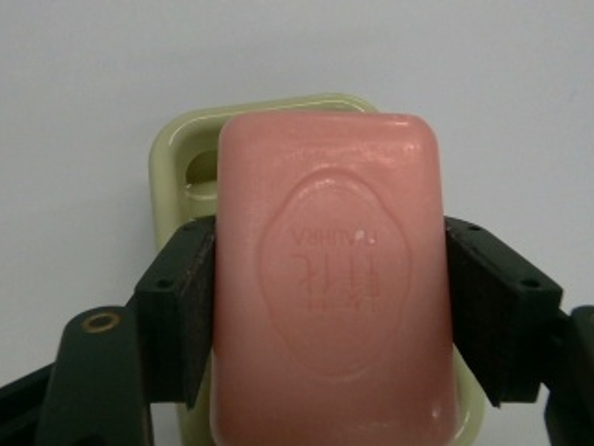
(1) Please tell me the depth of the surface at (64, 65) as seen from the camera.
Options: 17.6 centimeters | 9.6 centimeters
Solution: 17.6 centimeters
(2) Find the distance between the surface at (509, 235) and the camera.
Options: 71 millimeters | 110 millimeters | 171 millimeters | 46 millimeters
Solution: 171 millimeters
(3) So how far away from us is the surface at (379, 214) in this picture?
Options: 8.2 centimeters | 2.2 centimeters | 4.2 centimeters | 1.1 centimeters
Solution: 8.2 centimeters
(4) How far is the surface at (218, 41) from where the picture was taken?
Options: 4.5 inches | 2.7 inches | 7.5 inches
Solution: 7.5 inches
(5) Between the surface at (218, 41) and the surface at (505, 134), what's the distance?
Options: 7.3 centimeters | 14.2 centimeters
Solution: 14.2 centimeters
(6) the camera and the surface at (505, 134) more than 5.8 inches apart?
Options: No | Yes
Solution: Yes
